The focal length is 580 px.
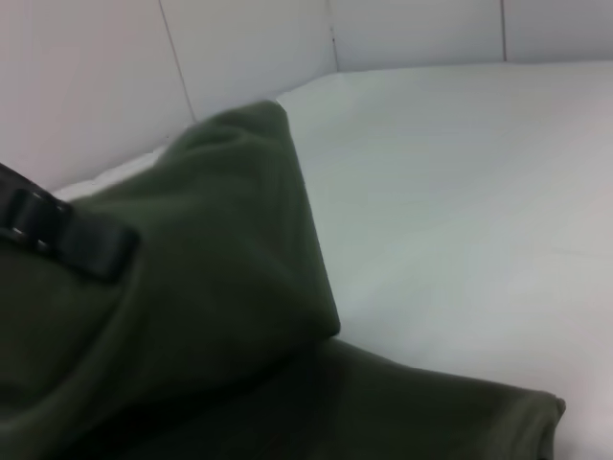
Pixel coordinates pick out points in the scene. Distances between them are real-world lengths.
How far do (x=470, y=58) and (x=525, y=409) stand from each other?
0.881m

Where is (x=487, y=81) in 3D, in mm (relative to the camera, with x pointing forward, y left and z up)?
(929, -278, 239)

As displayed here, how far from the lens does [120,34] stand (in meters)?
0.918

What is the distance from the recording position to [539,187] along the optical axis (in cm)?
54.1

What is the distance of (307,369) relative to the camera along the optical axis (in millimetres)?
354

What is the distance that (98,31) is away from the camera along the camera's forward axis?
2.919 feet

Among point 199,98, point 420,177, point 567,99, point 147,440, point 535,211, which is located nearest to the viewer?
point 147,440

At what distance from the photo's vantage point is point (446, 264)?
0.447 m

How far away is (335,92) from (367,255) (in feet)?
2.226

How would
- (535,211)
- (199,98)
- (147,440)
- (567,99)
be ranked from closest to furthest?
(147,440), (535,211), (567,99), (199,98)

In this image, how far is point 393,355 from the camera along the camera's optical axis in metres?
0.359

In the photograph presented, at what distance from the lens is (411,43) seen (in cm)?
112.3

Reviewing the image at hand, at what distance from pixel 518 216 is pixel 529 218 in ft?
0.036

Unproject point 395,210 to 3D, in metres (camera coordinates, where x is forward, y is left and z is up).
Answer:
(0.558, -0.080, 0.021)

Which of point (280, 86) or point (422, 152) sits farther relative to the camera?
point (280, 86)

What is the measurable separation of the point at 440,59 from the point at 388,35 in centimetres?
12.3

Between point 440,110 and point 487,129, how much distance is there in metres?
0.136

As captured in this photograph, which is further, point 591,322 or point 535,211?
point 535,211

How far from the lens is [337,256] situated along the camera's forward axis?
495mm

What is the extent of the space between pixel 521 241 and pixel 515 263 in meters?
0.034

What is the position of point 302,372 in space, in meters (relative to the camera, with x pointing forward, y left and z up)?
(0.354, 0.006, -0.085)

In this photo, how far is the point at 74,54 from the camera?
868mm
